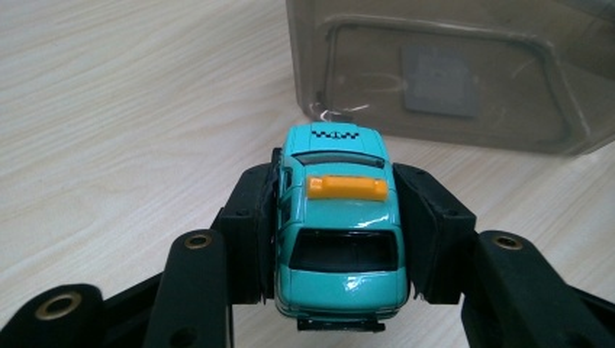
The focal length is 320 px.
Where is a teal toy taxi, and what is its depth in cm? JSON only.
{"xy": [340, 232], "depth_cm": 8.0}
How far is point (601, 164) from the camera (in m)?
0.204
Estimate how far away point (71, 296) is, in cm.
5.9
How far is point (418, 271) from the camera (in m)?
0.080
